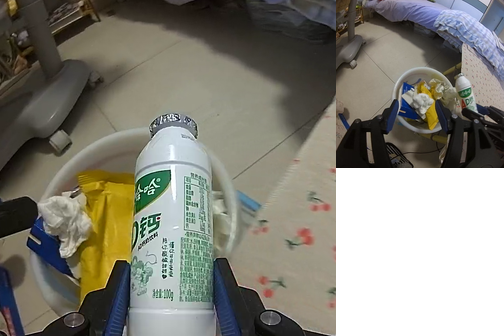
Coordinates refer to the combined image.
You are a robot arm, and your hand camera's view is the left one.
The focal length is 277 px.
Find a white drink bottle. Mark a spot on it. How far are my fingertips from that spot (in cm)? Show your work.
Where the fingertips would meet: pixel (175, 273), depth ≈ 12.9 cm
White drink bottle: pixel (173, 241), depth ≈ 10.7 cm
Forward = object depth - fingertip depth = 10.7 - 12.9 = -2.2 cm
Right of the fingertips ≈ -0.1 cm
Down from the fingertips ≈ -2.0 cm
Distance = √(forward² + right² + down²) = √((-2.2)² + (-0.1)² + (-2.0)²) = 3.0 cm
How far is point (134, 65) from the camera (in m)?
0.89
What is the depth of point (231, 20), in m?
0.88
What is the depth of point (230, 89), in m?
0.69
